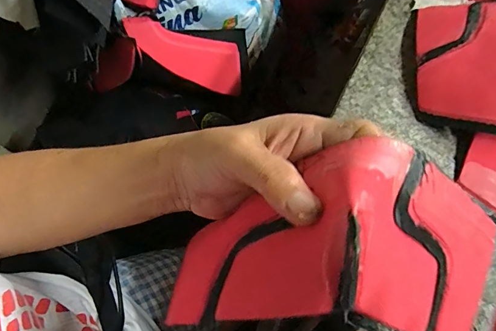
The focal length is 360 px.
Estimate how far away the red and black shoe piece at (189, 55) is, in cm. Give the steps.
Opposite edges: (125, 32), (241, 67)
True size ≈ 16.7 cm
Size in pixels = sqrt((241 - 125)^2 + (67 - 32)^2) = 121 px
Depth = focal length * true size / size in pixels = 360 * 16.7 / 121 = 49.7 cm
